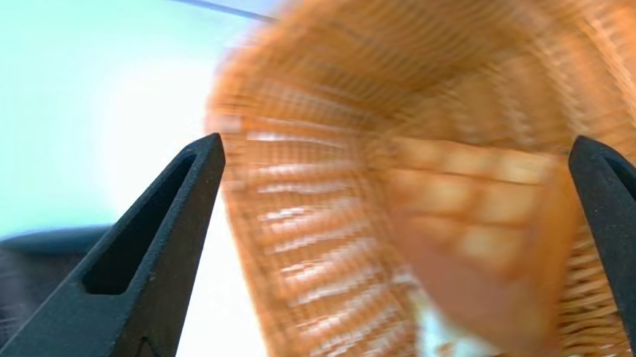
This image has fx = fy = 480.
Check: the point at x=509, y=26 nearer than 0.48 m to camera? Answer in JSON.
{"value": true}
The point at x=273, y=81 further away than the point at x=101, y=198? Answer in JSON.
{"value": false}
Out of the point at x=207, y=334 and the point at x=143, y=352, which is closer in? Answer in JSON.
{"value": "point at x=143, y=352"}
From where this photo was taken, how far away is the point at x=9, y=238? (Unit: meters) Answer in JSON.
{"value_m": 0.395}
